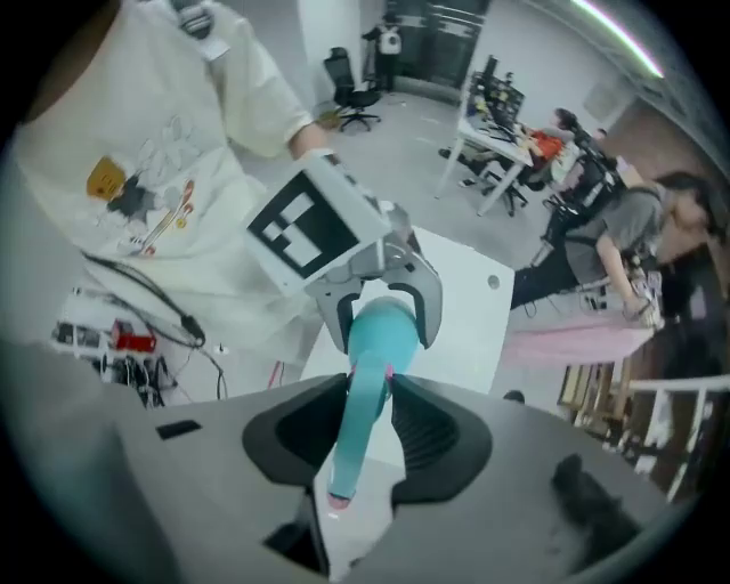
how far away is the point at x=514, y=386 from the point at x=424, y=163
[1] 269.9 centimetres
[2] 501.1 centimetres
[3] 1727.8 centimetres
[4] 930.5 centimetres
1
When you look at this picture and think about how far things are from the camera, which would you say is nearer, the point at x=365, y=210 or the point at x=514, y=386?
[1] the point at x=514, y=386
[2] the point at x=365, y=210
2
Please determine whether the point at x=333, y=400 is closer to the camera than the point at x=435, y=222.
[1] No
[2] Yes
2
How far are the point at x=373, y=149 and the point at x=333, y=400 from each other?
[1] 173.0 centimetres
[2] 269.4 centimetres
2
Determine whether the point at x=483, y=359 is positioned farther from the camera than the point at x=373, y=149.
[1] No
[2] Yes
1
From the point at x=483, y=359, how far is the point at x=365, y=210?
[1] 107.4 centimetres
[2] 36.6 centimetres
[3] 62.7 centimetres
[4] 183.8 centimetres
3
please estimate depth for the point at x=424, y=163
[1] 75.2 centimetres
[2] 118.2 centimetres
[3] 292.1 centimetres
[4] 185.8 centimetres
4
